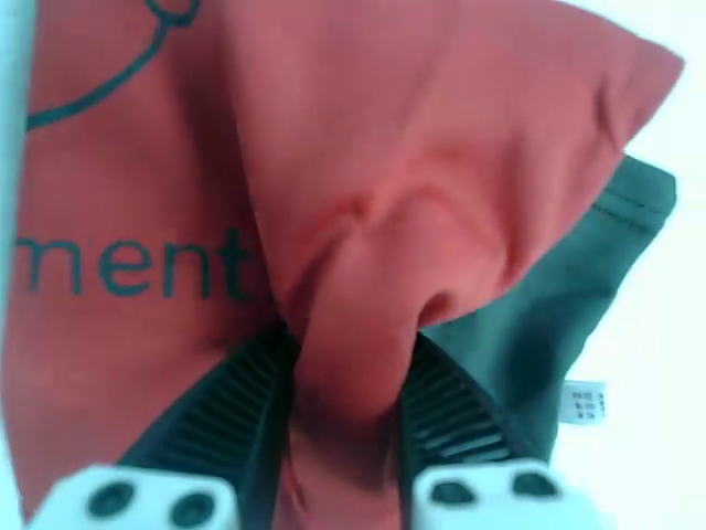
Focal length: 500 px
Q1. How far away from the viewer does the spot at (293,273) sit?
A1. 4.9 in or so.

Q2. Judging by depth only, is the dark green shirt at (574,277) nearer to the viewer than the spot at (179,255)? Reply YES or NO.
A2. NO

Q3. How far away does the red shirt at (441,166) sit from the point where this was shot?
A3. The camera is 4.9 in from the red shirt at (441,166).

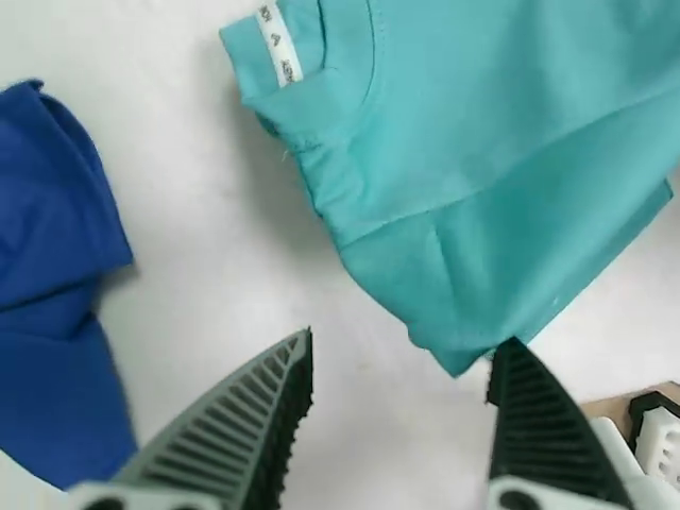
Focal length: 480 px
Q4. How far away from the viewer does the spot at (219,360) sit?
A4. 11.1 in or so.

Q5. How far away does the spot at (428,392) sit from the point where this was shot?
A5. The camera is 10.3 in from the spot at (428,392).

